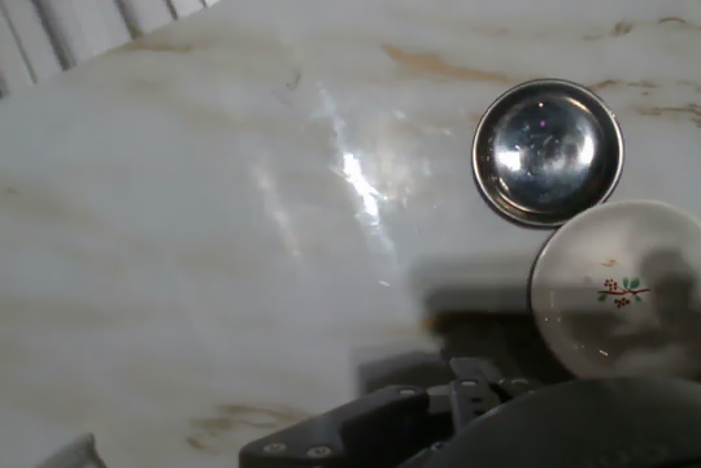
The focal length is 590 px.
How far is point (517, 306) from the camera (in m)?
0.325
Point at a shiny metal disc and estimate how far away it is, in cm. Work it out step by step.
Location: (549, 138)
Endpoints: (473, 152), (622, 152)
Size in the image = 622 - 473 = 149 px
Actual size ~ 7.8 cm
Depth = focal length * actual size / size in the image = 590 * 7.8 / 149 = 30.9 cm
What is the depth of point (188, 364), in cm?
33.2
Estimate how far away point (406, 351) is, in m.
0.328
